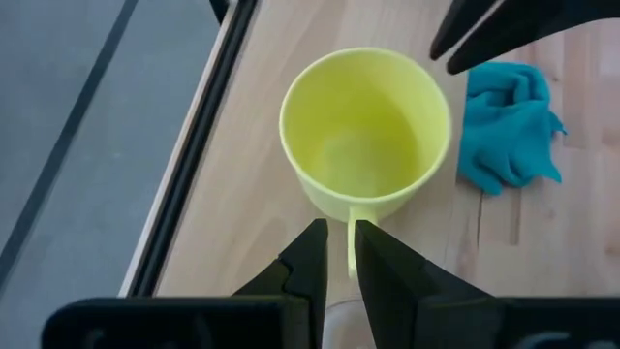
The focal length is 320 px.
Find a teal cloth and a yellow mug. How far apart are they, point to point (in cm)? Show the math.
Teal cloth: at (511, 124), depth ≈ 33.3 cm
Yellow mug: at (366, 122), depth ≈ 20.8 cm
Gap in the image plane ≈ 17.8 cm
Depth gap = 33.3 − 20.8 = 12.5 cm
Total distance = √(gap in the image plane² + depth gap²) = √(17.8² + 12.5²) = 21.8 cm
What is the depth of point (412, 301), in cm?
5.9
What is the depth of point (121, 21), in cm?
159.2
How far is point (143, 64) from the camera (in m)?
1.50
